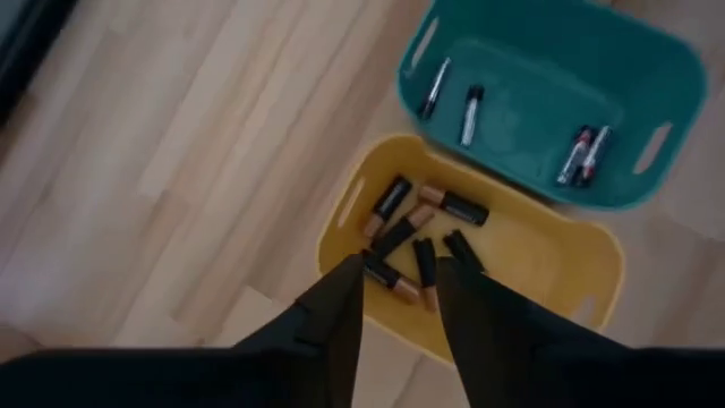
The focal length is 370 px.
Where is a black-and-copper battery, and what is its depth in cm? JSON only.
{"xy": [391, 198], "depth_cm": 24.9}
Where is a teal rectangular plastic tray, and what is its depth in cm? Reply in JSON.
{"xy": [574, 67], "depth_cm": 24.6}
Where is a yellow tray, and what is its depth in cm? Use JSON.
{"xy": [552, 255], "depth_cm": 24.3}
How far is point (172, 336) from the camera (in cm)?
27.2
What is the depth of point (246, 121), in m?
0.281
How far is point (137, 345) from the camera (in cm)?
27.4
